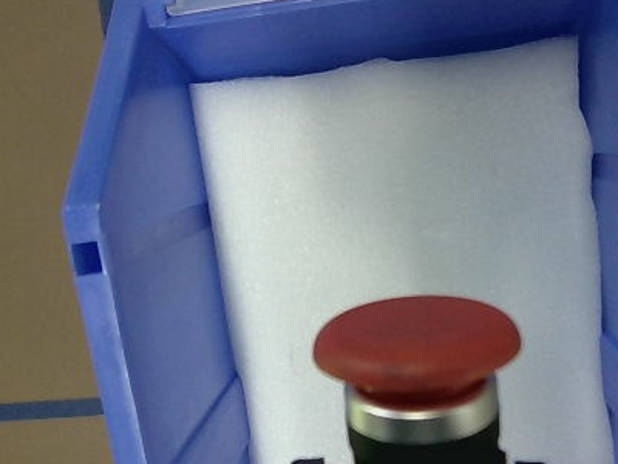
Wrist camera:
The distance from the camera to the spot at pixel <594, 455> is 0.323 m.
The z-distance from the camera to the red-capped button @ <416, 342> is 0.139 m.
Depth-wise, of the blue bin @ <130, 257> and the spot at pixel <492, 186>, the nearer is the blue bin @ <130, 257>.
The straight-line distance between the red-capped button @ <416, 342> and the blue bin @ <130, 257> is 0.134 m.
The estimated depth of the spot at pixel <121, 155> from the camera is 0.248 m.
